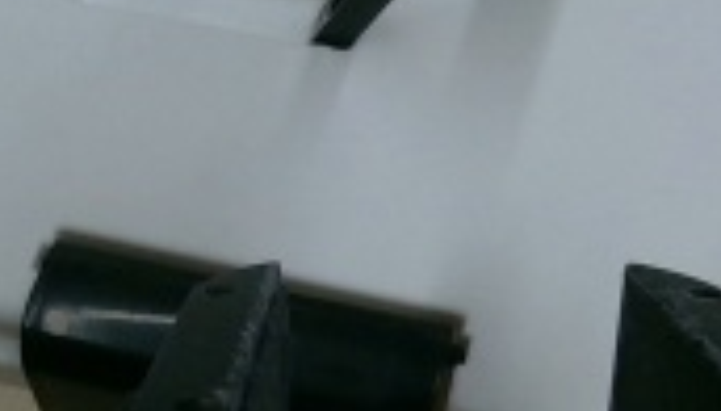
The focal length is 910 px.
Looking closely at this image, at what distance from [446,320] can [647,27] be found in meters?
0.068

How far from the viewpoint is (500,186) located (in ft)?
0.509

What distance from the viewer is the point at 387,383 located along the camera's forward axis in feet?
0.463

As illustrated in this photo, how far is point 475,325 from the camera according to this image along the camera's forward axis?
0.476 feet

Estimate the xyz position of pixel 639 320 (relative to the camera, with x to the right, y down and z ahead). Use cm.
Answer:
(2.9, 1.2, 9.5)

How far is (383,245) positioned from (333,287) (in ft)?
0.036

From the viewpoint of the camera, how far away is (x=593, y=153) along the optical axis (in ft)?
0.516

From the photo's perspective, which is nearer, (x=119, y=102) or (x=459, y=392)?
(x=459, y=392)

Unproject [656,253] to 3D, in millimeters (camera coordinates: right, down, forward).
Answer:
(49, 8, 149)

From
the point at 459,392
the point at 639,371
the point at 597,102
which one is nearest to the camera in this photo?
the point at 639,371

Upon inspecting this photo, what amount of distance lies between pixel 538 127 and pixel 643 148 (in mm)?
18

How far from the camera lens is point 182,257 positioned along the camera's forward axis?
0.152 m

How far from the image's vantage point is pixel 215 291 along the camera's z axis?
9.8cm

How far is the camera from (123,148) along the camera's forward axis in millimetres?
161

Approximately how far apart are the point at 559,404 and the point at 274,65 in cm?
7.8

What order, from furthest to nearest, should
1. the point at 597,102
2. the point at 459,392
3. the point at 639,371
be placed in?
the point at 597,102 → the point at 459,392 → the point at 639,371

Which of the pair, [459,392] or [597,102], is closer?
[459,392]

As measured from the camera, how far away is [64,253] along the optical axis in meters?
0.151

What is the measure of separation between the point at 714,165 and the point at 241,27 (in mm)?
90

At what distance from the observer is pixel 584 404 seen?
14.0 centimetres

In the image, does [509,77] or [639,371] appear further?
[509,77]

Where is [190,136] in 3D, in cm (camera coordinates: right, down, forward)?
(-3.0, -1.2, 16.1)
